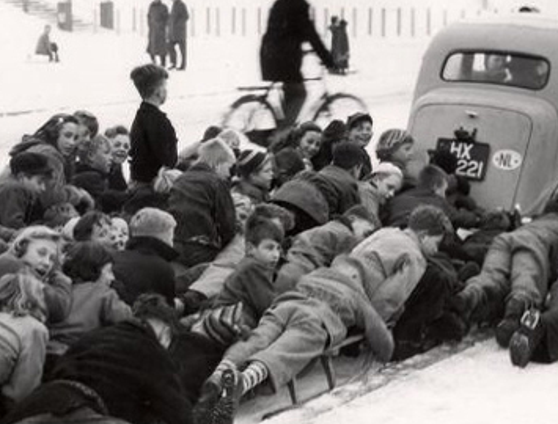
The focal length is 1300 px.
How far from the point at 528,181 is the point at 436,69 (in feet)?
5.32

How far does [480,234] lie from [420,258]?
5.38 ft

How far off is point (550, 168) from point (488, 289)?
264 centimetres

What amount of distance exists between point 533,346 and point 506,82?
3.99 m

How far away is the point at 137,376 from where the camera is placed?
18.2ft

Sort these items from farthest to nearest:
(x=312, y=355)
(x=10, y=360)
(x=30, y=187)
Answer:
(x=30, y=187)
(x=312, y=355)
(x=10, y=360)

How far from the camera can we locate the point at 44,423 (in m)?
5.26

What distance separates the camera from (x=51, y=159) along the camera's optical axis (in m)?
8.36

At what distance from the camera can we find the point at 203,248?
842cm

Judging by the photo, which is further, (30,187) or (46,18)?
(46,18)

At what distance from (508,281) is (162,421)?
3.38m

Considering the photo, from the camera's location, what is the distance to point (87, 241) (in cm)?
691

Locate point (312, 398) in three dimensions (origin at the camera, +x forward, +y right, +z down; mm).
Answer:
(7014, 174, 993)

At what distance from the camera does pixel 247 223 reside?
24.1 feet

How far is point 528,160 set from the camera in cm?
1045

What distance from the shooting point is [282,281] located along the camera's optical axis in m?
7.61

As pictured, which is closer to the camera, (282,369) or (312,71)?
(282,369)

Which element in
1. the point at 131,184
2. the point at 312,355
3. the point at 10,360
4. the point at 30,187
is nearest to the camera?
the point at 10,360

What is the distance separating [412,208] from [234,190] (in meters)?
1.29

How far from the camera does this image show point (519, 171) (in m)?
10.5

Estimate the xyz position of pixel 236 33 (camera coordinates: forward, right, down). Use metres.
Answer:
(44.16, -1.43, -6.05)

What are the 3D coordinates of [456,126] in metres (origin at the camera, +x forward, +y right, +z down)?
(10.86, 1.45, -0.70)

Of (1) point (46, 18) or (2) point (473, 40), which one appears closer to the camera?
(2) point (473, 40)
